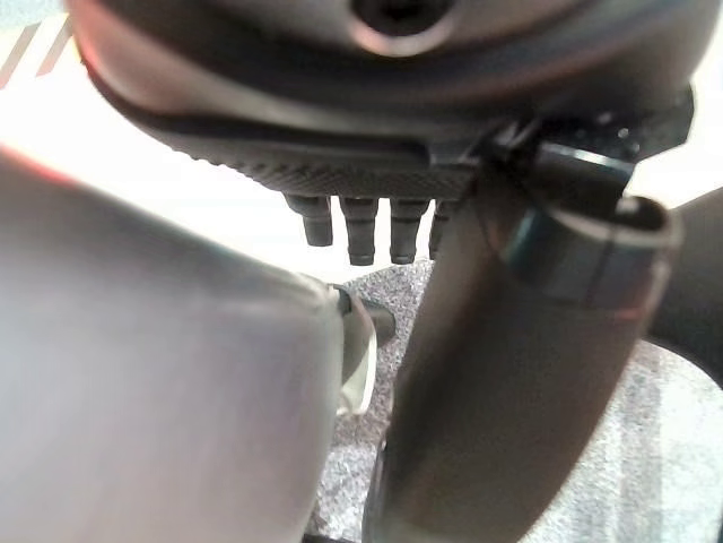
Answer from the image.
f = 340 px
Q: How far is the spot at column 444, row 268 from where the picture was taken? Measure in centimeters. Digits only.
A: 6.1
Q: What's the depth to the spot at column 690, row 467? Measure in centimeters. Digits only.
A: 53.4
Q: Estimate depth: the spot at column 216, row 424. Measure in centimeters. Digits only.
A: 11.0
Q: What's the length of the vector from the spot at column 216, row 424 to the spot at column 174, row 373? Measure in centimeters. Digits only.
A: 2.2
